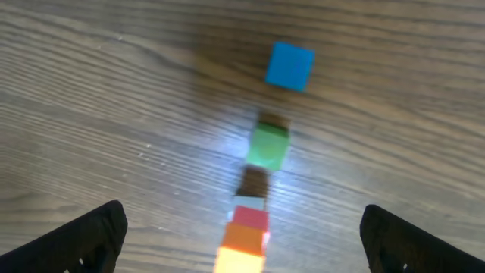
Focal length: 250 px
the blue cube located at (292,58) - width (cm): 2.6
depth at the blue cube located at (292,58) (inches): 6.2
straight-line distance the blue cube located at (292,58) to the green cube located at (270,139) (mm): 56
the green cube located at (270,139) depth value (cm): 17.3
